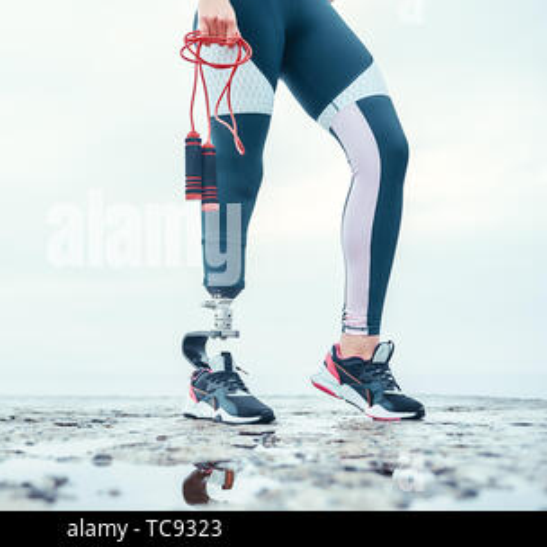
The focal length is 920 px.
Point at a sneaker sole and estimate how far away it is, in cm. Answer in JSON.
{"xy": [357, 400], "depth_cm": 174.3}
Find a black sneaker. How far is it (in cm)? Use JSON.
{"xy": [367, 384], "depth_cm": 171.3}
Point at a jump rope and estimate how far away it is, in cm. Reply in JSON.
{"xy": [193, 143], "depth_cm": 168.5}
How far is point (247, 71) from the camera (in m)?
1.73
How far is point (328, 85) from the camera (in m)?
1.73
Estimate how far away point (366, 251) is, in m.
1.72
